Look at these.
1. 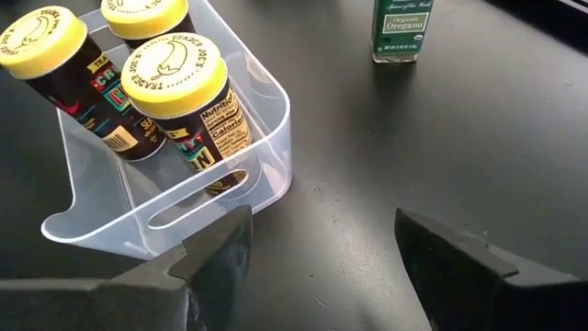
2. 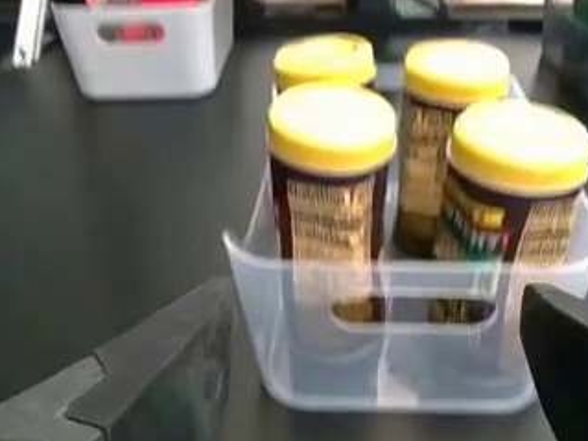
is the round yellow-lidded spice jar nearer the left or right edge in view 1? left
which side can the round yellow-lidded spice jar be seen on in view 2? right
